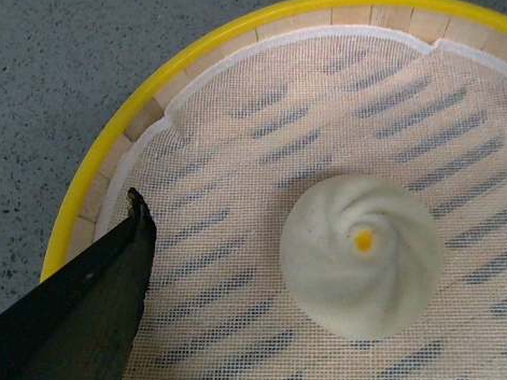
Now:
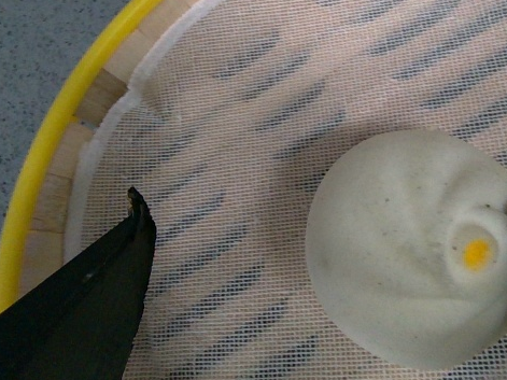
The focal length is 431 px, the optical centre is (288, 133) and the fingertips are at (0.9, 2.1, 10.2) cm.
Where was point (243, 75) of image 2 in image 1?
[253, 117]
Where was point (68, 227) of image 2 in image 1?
[100, 219]
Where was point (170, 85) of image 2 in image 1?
[194, 116]
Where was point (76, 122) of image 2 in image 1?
[124, 135]
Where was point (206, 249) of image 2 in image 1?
[209, 251]
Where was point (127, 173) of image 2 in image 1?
[149, 183]
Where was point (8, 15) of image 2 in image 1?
[42, 35]
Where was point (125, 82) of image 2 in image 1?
[163, 109]
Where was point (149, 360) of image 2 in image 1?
[150, 339]
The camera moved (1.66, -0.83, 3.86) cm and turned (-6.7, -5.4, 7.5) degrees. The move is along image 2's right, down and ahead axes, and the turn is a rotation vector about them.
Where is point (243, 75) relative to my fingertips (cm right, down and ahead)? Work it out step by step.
In image 1: (253, 117)
Lens distortion: small
With the camera's turn undone = (253, 117) rotated by (6.7, 5.4, -7.5) degrees = (288, 68)
Parallax in x = 288 - 243 = 45 px
Pixels from centre = 288 - 288 = 0 px
Depth = (focal length * move right - pixels from centre * move ahead) / parallax = (431 * 1.66 - 0 * 3.86) / 45 = (715.46 - 0) / 45 = 715.46 / 45 = 15.9 cm
Right of the camera = (x - centre x) * depth / focal length = (243 - 288) * 15.9 / 431 = -1.7 cm
Down from the camera = (y - centre y) * depth / focal length = (75 - 133) * 15.9 / 431 = -2.1 cm
From the fingertips = (right, down, depth) - fingertips = (-1.7, -2.1, 15.9) - (0.9, 2.1, 10.2) = (-2.6, -4.2, 5.7) cm
If I closed now, would that point be between the fingertips? no
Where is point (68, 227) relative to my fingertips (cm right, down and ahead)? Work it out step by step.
In image 1: (100, 219)
Lens distortion: small
With the camera's turn undone = (100, 219) rotated by (6.7, 5.4, -7.5) degrees = (158, 185)
Parallax in x = 158 - 68 = 90 px
Pixels from centre = 158 - 288 = -130 px
Depth = (focal length * move right - pixels from centre * move ahead) / parallax = (431 * 1.66 - (-130) * 3.86) / 90 = (715.46 - (-501.8)) / 90 = 1217.26 / 90 = 13.5 cm
Right of the camera = (x - centre x) * depth / focal length = (68 - 288) * 13.5 / 431 = -6.9 cm
Down from the camera = (y - centre y) * depth / focal length = (227 - 133) * 13.5 / 431 = 2.9 cm
From the fingertips = (right, down, depth) - fingertips = (-6.9, 2.9, 13.5) - (0.9, 2.1, 10.2) = (-7.8, 0.8, 3.3) cm
If I closed now, would that point be between the fingertips? no
